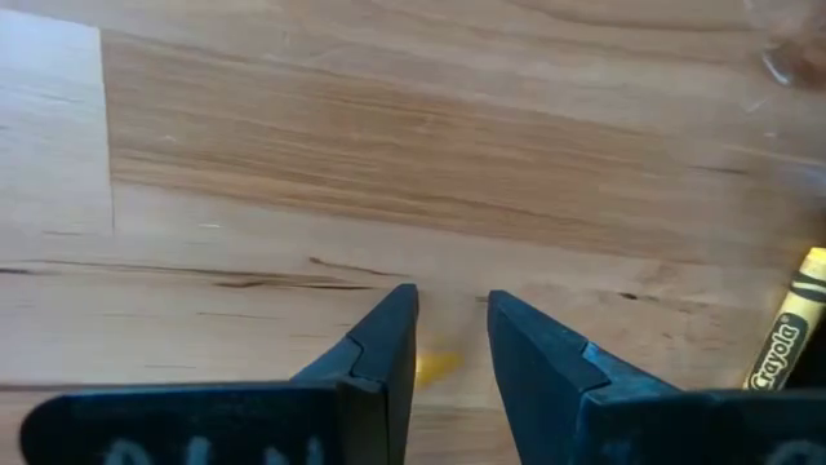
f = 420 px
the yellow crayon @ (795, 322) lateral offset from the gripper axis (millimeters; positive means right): 104
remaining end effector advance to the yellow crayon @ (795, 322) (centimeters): 1.3
